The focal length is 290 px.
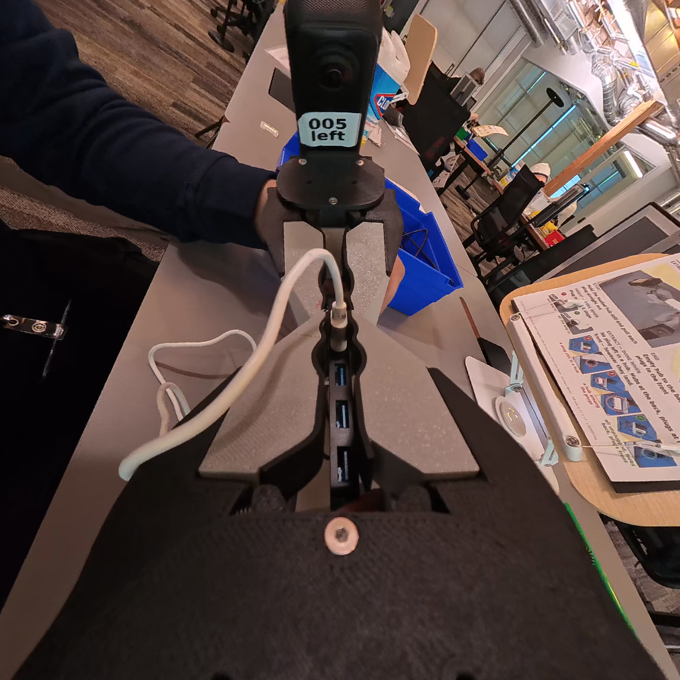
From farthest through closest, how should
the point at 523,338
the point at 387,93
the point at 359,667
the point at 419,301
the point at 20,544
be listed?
1. the point at 387,93
2. the point at 419,301
3. the point at 523,338
4. the point at 20,544
5. the point at 359,667

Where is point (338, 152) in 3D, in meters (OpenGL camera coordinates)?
(-0.001, 0.134, -0.204)

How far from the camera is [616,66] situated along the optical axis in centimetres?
466.7

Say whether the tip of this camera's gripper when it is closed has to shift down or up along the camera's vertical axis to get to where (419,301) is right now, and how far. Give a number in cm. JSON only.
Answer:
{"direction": "up", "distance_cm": 4.8}

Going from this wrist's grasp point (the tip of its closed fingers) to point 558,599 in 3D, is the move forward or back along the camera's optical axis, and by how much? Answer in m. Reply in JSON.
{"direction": "back", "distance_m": 0.110}

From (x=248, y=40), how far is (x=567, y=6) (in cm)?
538.1

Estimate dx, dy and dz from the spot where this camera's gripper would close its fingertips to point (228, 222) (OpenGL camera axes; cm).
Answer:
(-11.2, 10.4, -13.4)

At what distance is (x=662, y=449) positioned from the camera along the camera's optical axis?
29.7 centimetres

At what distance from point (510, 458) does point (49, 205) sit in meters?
1.53

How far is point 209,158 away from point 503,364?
641 mm

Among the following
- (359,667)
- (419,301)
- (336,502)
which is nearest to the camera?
(359,667)

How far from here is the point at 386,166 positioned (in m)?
0.94

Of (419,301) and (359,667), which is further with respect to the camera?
(419,301)

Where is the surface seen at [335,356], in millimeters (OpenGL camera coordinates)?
(-2, -7, -124)

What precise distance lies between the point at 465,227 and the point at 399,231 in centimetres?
516.8

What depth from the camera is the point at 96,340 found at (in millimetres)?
351

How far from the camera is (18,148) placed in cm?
25.5

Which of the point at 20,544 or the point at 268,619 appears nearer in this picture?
the point at 268,619

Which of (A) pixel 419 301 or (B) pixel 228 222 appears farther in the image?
(A) pixel 419 301

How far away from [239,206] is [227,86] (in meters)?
3.00

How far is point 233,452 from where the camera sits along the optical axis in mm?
68

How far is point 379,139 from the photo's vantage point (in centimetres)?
107.0

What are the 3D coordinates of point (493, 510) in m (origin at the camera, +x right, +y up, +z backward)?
(0.031, -0.034, -0.057)

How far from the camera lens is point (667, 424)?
0.31 meters

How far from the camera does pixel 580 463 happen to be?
1.052 ft

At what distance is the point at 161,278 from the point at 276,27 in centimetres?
141.2

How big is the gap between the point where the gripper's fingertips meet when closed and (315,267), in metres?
0.04
